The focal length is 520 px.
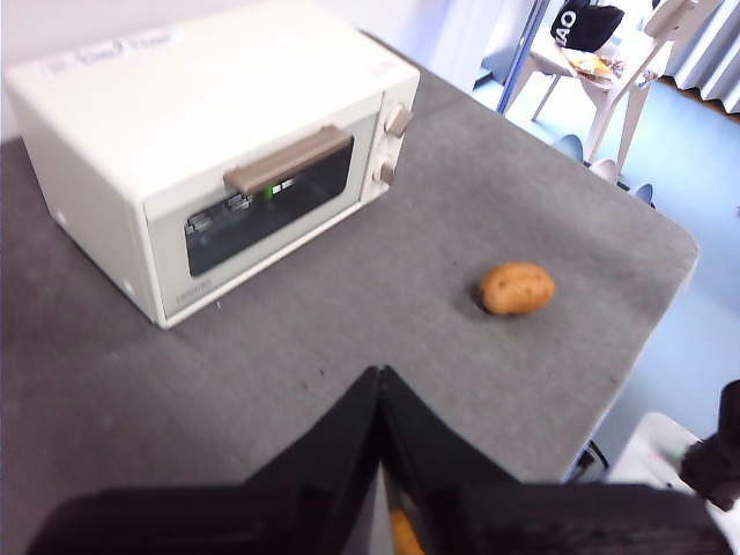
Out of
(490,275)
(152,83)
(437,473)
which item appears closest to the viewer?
(437,473)

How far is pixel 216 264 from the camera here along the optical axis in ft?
1.758

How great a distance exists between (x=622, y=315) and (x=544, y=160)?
32.4 cm

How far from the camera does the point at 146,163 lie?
423mm

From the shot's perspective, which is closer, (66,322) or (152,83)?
(152,83)

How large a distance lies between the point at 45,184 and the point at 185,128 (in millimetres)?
195

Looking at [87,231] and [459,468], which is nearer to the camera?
[459,468]

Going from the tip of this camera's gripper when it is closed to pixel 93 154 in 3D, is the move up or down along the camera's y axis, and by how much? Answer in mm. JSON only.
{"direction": "up", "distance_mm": 129}

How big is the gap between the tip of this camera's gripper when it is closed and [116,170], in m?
0.375

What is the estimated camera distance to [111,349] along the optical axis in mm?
537

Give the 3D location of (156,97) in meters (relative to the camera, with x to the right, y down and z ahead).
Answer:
(-0.201, -0.163, 0.477)

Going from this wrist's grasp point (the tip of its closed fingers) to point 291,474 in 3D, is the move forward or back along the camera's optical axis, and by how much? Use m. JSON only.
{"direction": "back", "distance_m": 0.042}

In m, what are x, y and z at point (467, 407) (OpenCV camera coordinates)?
(0.096, 0.140, 0.569)

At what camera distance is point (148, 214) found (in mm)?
417

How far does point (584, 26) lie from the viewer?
186.1cm

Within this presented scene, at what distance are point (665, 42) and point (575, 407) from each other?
1.534m

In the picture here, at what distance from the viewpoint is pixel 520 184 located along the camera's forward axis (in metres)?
0.845

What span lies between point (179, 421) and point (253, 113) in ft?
0.982

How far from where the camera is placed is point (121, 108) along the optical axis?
18.07 inches

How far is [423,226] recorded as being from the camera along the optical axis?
2.430 ft

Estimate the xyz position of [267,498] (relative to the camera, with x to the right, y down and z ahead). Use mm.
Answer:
(-12, 23, 56)

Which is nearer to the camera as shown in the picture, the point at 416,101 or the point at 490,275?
the point at 490,275

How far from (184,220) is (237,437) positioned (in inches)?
8.30

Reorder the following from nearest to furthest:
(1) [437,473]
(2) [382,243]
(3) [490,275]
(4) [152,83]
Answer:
(1) [437,473] → (4) [152,83] → (3) [490,275] → (2) [382,243]

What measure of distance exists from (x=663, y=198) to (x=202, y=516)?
2.604 meters

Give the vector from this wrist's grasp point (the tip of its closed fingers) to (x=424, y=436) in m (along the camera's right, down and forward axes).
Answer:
(0.007, -0.002, -0.030)

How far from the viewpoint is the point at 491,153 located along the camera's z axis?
88.4cm
